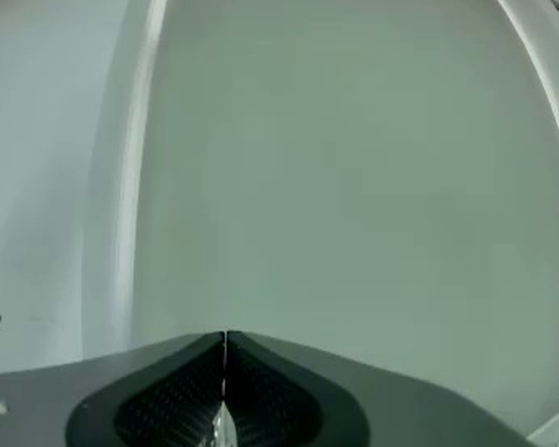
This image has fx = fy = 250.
nearer the camera, the surface at (121, 75) or the surface at (175, 90)	The surface at (121, 75)
the surface at (123, 175) z-depth	481 millimetres
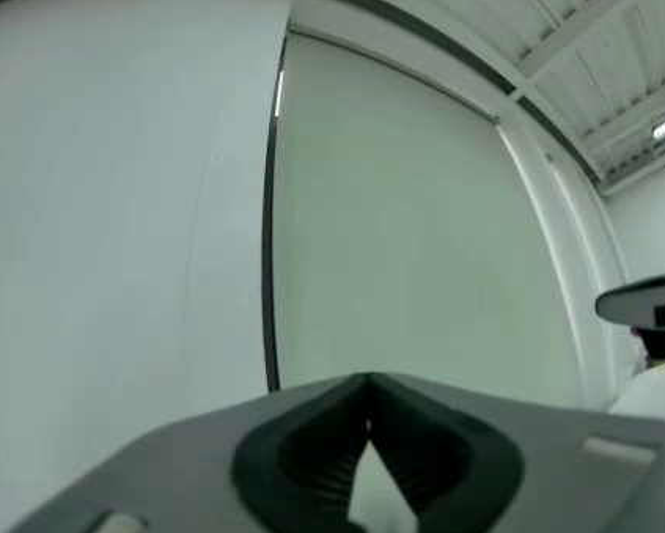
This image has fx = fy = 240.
nearer the camera, the surface at (202, 280) or the surface at (448, 126)	The surface at (202, 280)
the surface at (370, 54) z-depth	1041 millimetres
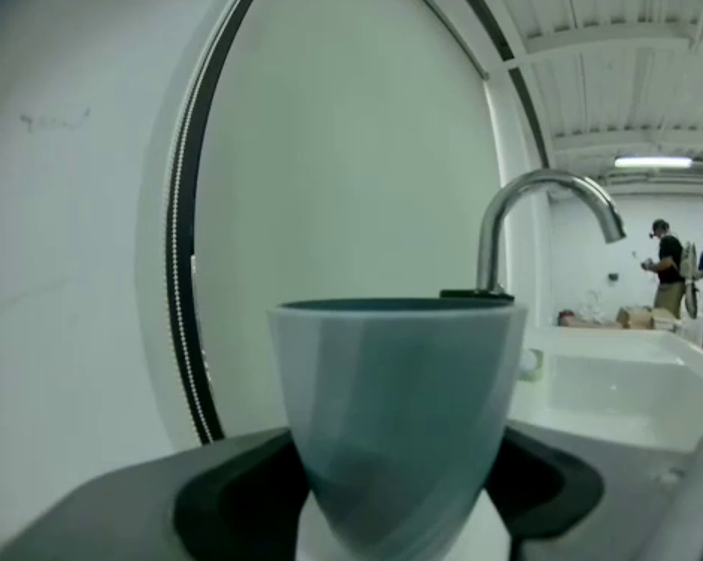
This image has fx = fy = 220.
nearer the camera, the surface at (248, 346) or the surface at (420, 140)	The surface at (248, 346)
the surface at (336, 138) z-depth	346 millimetres
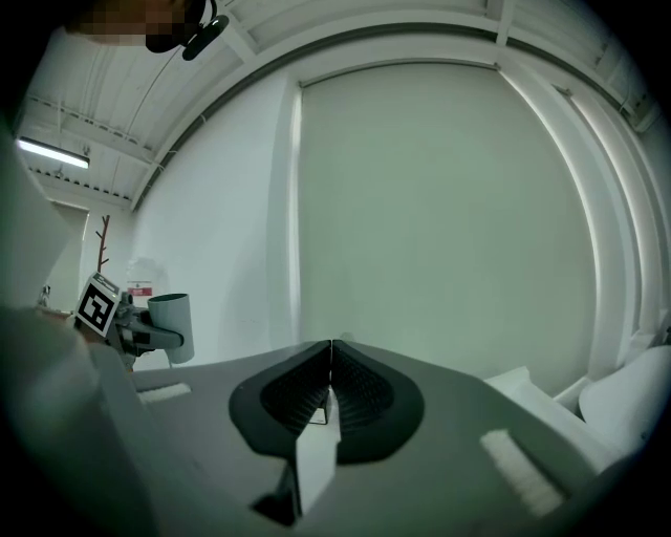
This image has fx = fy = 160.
nearer the camera, the surface at (327, 194) or the surface at (420, 203)	The surface at (420, 203)
the surface at (210, 145) z-depth	836 millimetres
